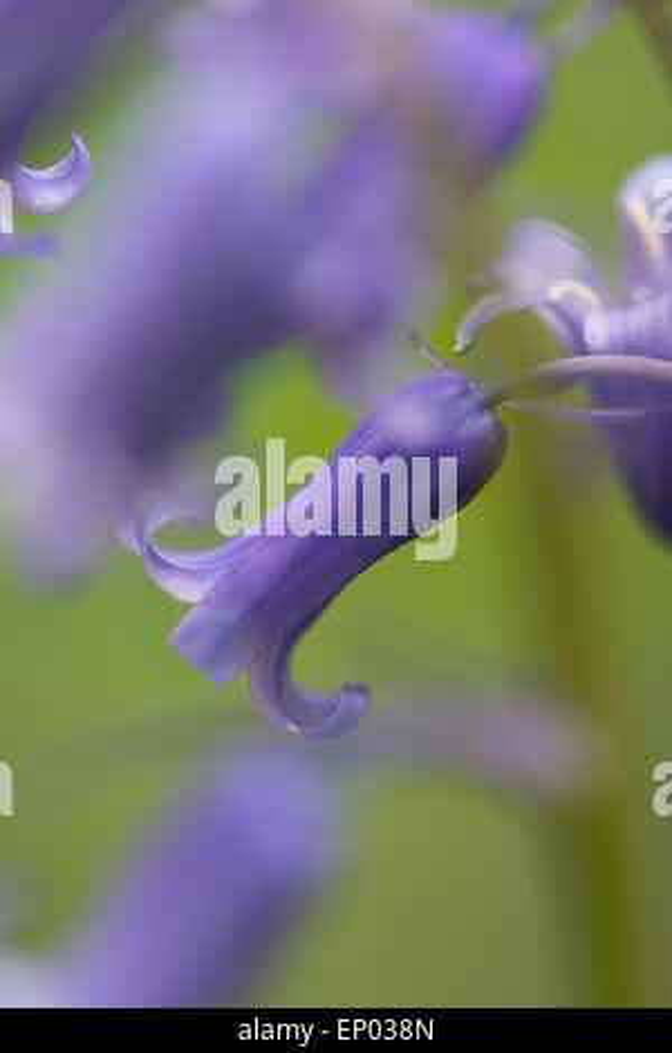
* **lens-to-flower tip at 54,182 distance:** 4.4 inches
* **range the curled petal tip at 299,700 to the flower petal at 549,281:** 0.9 inches
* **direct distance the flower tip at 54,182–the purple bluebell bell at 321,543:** 0.7 inches
